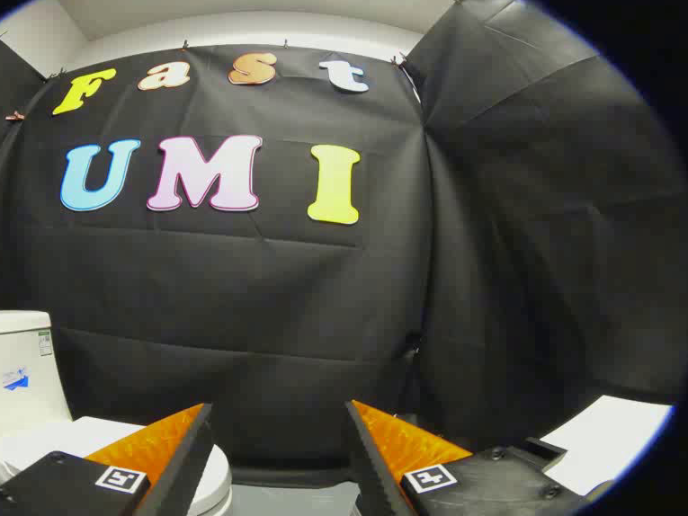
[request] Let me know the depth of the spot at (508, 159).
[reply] Roughly 0.636 meters
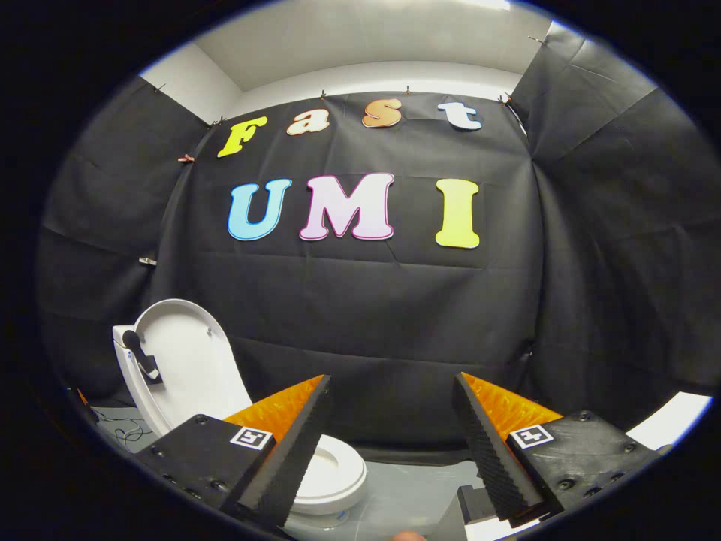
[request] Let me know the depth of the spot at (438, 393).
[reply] Roughly 0.686 meters
